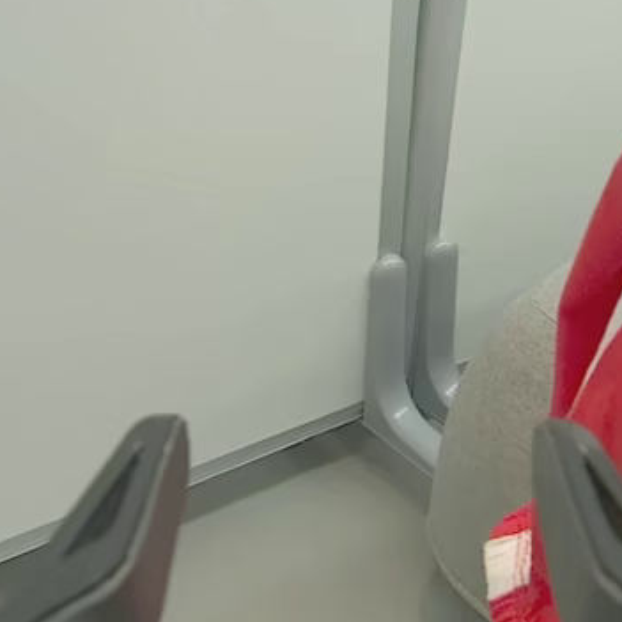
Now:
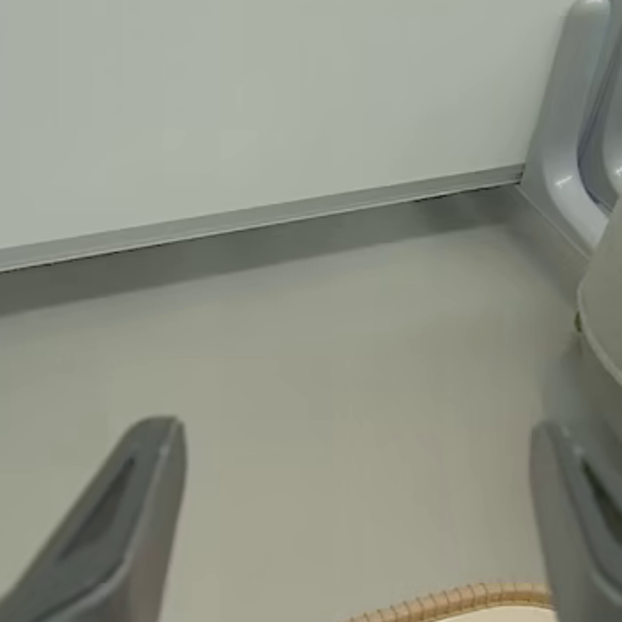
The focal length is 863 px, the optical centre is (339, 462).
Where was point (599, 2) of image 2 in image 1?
[395, 262]
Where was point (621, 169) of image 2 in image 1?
[448, 388]
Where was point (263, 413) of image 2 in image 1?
out of view
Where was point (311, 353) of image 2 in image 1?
out of view
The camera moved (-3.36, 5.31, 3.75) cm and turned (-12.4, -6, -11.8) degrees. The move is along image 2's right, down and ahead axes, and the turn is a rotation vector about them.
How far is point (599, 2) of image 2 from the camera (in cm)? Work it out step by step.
In image 1: (395, 262)
Lens distortion: too large to triangulate
Estimated depth ≈ 72.7 cm
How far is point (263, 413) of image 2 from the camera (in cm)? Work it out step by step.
In image 1: out of view, so can't triangulate
Estimated depth ≈ 71.4 cm
